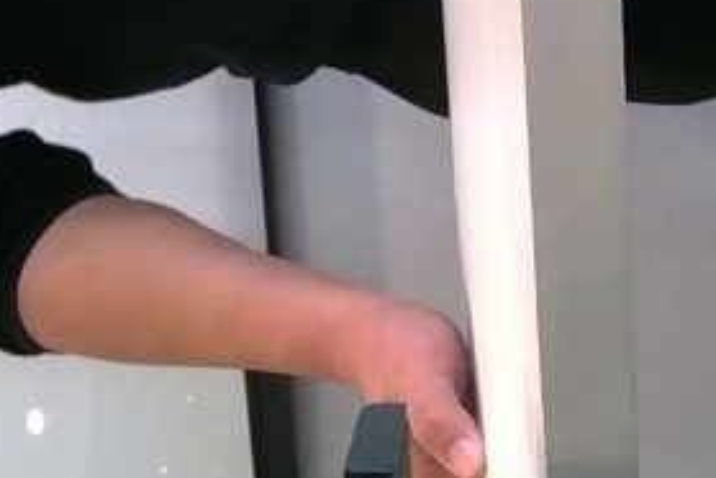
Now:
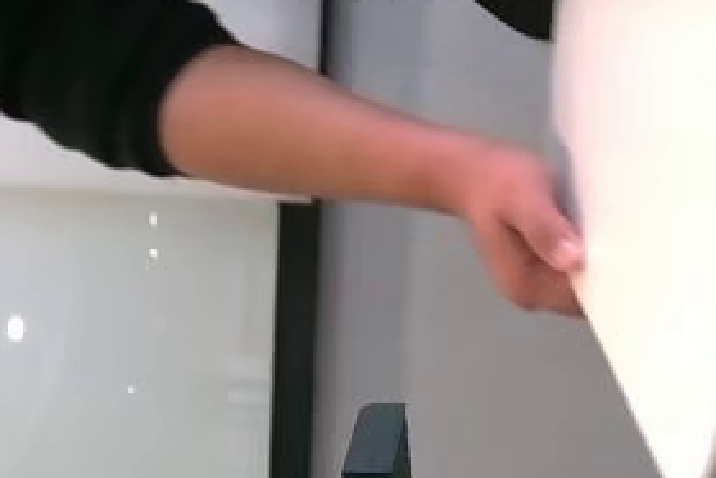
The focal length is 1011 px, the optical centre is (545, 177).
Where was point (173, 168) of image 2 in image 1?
[39, 346]
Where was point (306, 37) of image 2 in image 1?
[248, 130]
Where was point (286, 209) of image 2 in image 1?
hidden
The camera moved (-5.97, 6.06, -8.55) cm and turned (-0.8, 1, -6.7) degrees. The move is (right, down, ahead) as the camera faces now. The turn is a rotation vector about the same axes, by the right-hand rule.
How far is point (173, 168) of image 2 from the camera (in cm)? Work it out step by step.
In image 1: (39, 346)
Lens distortion: small
With the camera's turn undone = (39, 346) rotated by (0.8, -1, 6.7) degrees = (2, 271)
Disparity in x = 2 - 173 = -171 px
Pixels from centre = 2 - 545 = -543 px
Depth = (focal length · move right - pixels from centre · move ahead) / disparity = (1011 · (-5.97) - (-543) · (-8.55)) / (-171) = (-6035.67 - 4642.65) / (-171) = -10678.32 / (-171) = 62.4 cm
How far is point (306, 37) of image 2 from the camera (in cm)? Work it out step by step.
In image 1: (248, 130)
Lens distortion: small
With the camera's turn undone = (248, 130) rotated by (0.8, -1, 6.7) degrees = (237, 80)
Disparity in x = 237 - 306 = -69 px
Pixels from centre = 237 - 545 = -308 px
Depth = (focal length · move right - pixels from centre · move ahead) / disparity = (1011 · (-5.97) - (-308) · (-8.55)) / (-69) = (-6035.67 - 2633.4) / (-69) = -8669.07 / (-69) = 125.6 cm
